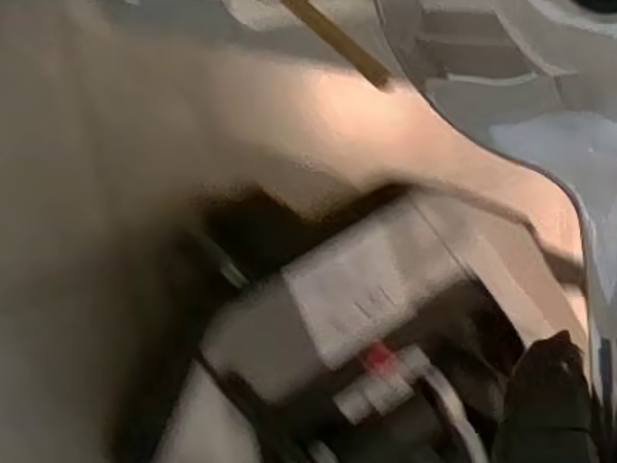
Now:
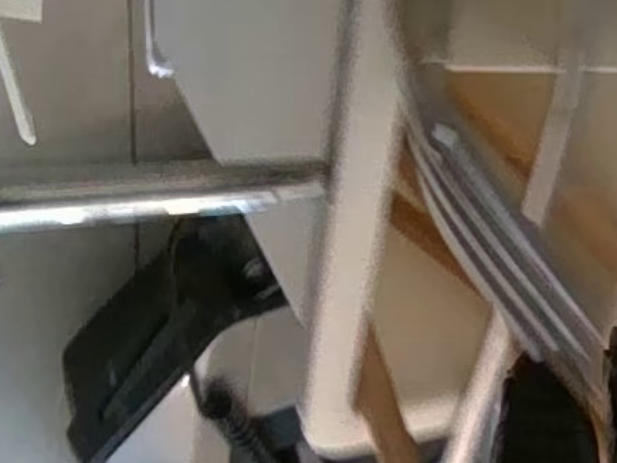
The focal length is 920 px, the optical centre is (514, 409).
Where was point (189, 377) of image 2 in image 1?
[202, 364]
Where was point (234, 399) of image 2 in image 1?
[246, 383]
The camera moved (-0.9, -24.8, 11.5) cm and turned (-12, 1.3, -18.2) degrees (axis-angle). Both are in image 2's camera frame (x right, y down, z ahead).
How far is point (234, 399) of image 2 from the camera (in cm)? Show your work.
In image 1: (246, 383)
Lens distortion: small
Without the rotation = (246, 383) rotated by (12, -1.3, 18.2) degrees = (267, 97)
Disparity in y = 97 - 399 = -302 px
Pixels from centre = 97 - 409 = -312 px
Depth = (focal length * move down - pixels from centre * move ahead) / disparity = (920 * (-24.8) - (-312) * 11.5) / (-302) = (-22816 - (-3588)) / (-302) = -19228 / (-302) = 63.7 cm
